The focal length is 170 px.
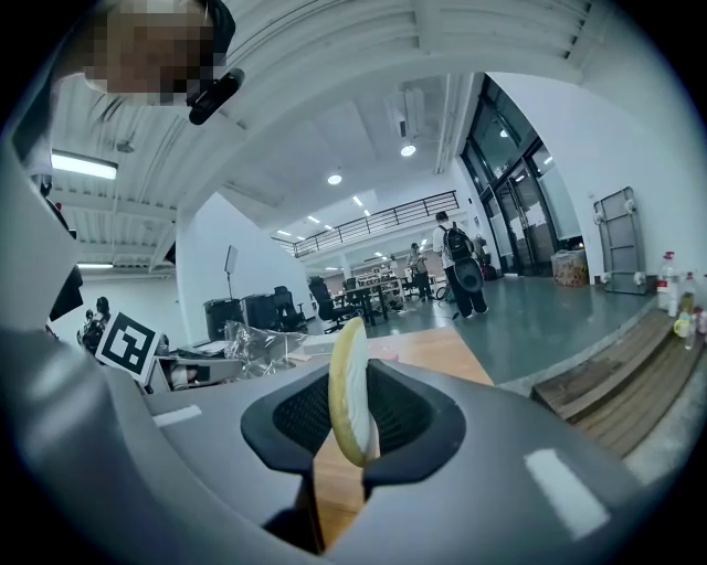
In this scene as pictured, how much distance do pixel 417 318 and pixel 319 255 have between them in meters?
5.018

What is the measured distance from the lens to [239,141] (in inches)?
44.82

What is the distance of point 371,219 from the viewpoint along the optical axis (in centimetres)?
644.3

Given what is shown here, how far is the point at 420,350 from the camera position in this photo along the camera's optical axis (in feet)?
2.145

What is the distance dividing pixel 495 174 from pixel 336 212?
581.5 cm

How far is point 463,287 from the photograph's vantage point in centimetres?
189.2

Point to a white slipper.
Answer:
(347,359)

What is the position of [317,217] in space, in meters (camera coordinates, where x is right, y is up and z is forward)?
(-1.722, 2.687, 7.017)

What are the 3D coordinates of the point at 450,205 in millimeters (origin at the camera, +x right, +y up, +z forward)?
(3534, 2756, 5525)

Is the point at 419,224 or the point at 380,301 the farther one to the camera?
the point at 419,224

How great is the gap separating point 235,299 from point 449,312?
135.46 inches

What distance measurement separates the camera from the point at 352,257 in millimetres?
6864

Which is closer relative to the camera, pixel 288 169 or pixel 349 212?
pixel 288 169

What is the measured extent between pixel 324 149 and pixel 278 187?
223.1 cm

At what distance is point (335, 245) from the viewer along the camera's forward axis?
260.23 inches

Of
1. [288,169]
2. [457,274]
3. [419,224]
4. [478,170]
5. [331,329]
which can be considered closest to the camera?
[457,274]

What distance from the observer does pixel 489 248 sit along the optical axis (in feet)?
14.051

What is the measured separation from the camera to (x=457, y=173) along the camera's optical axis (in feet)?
15.609
